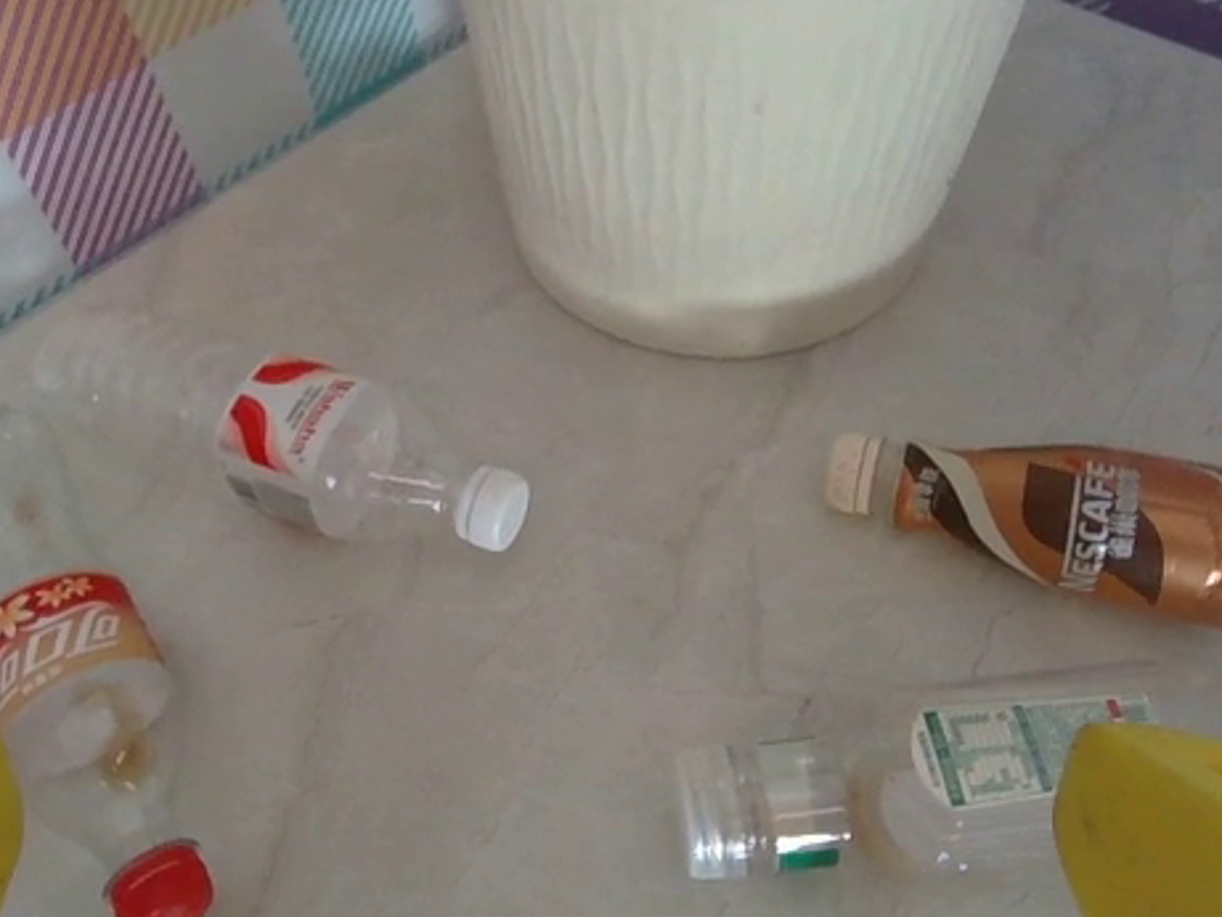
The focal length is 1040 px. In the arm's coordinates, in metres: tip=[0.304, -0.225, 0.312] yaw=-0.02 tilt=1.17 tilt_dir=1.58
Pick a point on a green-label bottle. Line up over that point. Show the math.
Green-label bottle: at (889, 785)
Spot straight below the gripper: below the image
Error right in the image: about 0.094 m
Error up in the image: about 0.087 m
Image right, in the arm's axes = (cos(yaw), sin(yaw)) = (cos(-0.02), sin(-0.02)) = (1.000, -0.020)
Image up, in the arm's axes = (-sin(yaw), cos(yaw)) = (0.020, 1.000)
Move = error right * image right + error up * image up = 0.094 * (1.000, -0.020) + 0.087 * (0.020, 1.000) = (0.096, 0.085) m
New position = tip + move = (0.304, -0.225) + (0.096, 0.085) = (0.400, -0.140) m
Distance to move = sqrt(0.096^2 + 0.085^2) = 0.128 m
Already lined up (within 0.02 m)? 0.128 >= 0.02, so no
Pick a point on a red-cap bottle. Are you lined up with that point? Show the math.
Red-cap bottle: at (67, 677)
Spot straight below the gripper: below the image
Error right in the image: about -0.180 m
Error up in the image: about 0.125 m
Image right, in the arm's axes = (cos(yaw), sin(yaw)) = (cos(-0.02), sin(-0.02)) = (1.000, -0.020)
Image up, in the arm's axes = (-sin(yaw), cos(yaw)) = (0.020, 1.000)
Move = error right * image right + error up * image up = -0.180 * (1.000, -0.020) + 0.125 * (0.020, 1.000) = (-0.177, 0.129) m
New position = tip + move = (0.304, -0.225) + (-0.177, 0.129) = (0.127, -0.096) m
Distance to move = sqrt((-0.177)^2 + 0.129^2) = 0.219 m
Lined up (within 0.02 m)? 0.219 >= 0.02, so no
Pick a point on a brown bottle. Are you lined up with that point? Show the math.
Brown bottle: at (1101, 531)
Spot straight below the gripper: below the image
Error right in the image: about 0.184 m
Error up in the image: about 0.168 m
Image right, in the arm's axes = (cos(yaw), sin(yaw)) = (cos(-0.02), sin(-0.02)) = (1.000, -0.020)
Image up, in the arm's axes = (-sin(yaw), cos(yaw)) = (0.020, 1.000)
Move = error right * image right + error up * image up = 0.184 * (1.000, -0.020) + 0.168 * (0.020, 1.000) = (0.187, 0.164) m
New position = tip + move = (0.304, -0.225) + (0.187, 0.164) = (0.491, -0.061) m
Distance to move = sqrt(0.187^2 + 0.164^2) = 0.249 m
Lined up (within 0.02 m)? 0.249 >= 0.02, so no
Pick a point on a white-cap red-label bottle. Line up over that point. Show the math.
White-cap red-label bottle: at (343, 462)
Spot straight below the gripper: below the image
Error right in the image: about -0.093 m
Error up in the image: about 0.214 m
Image right, in the arm's axes = (cos(yaw), sin(yaw)) = (cos(-0.02), sin(-0.02)) = (1.000, -0.020)
Image up, in the arm's axes = (-sin(yaw), cos(yaw)) = (0.020, 1.000)
Move = error right * image right + error up * image up = -0.093 * (1.000, -0.020) + 0.214 * (0.020, 1.000) = (-0.089, 0.216) m
New position = tip + move = (0.304, -0.225) + (-0.089, 0.216) = (0.215, -0.009) m
Distance to move = sqrt((-0.089)^2 + 0.216^2) = 0.234 m
Already lined up (within 0.02 m)? 0.234 >= 0.02, so no
